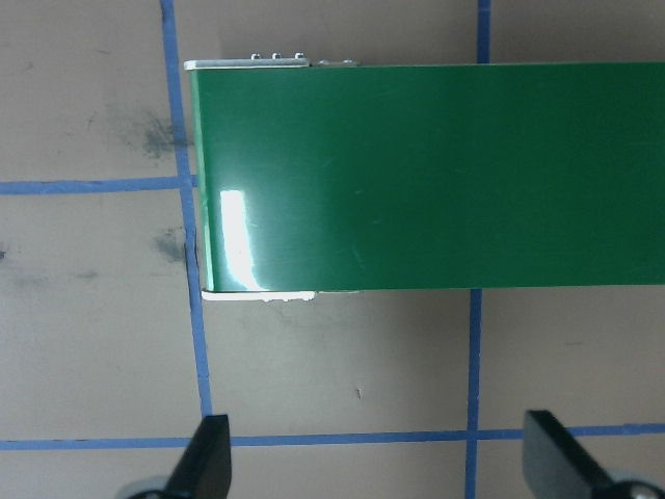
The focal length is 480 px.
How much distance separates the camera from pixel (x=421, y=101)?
0.316 meters
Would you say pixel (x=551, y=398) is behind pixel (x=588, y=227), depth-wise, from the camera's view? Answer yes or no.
yes
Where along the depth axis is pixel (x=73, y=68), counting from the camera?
0.377 meters
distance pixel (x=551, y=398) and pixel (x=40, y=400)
0.463 meters
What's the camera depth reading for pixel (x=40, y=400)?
0.434 meters
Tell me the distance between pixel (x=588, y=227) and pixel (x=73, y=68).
0.405 meters
